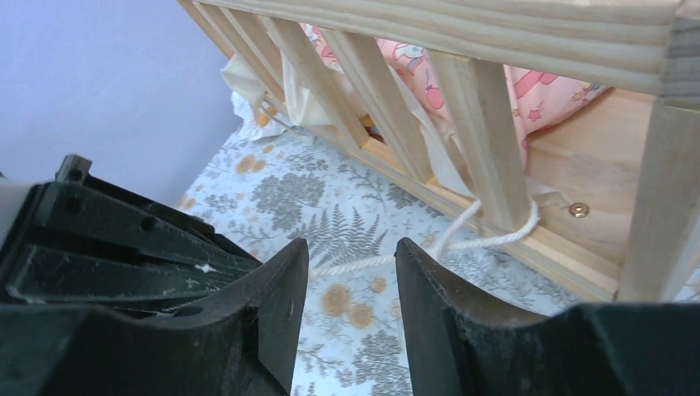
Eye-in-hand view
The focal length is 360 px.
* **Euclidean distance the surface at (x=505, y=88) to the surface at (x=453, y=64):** 3 cm.
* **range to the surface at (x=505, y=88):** 15 cm.
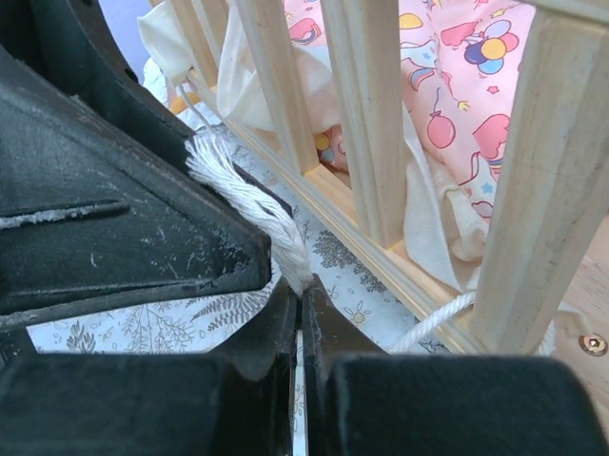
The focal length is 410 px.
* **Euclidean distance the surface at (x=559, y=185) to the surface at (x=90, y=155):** 11 cm.
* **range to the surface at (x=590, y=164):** 9 cm.
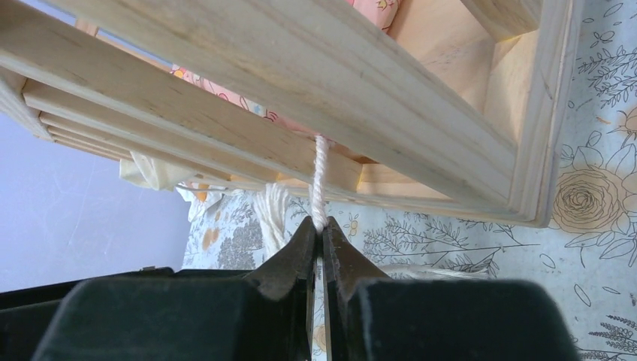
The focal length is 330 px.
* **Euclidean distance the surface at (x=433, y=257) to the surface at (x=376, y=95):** 22 cm.
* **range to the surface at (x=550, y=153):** 13 cm.
